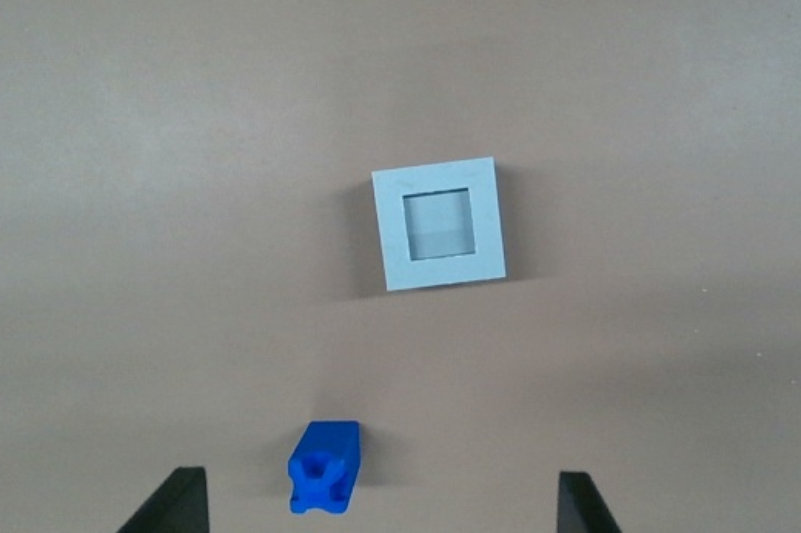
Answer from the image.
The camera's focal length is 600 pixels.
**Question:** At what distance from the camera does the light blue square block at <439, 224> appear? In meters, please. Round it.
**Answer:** 0.45 metres

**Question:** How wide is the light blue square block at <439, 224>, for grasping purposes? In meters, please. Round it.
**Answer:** 0.09 metres

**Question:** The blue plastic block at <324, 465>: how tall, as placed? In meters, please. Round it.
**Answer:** 0.09 metres

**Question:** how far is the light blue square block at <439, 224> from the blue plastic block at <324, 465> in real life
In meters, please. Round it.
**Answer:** 0.22 metres

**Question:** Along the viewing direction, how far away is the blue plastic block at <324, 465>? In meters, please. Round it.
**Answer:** 0.48 metres

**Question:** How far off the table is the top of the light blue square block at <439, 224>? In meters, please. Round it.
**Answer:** 0.08 metres

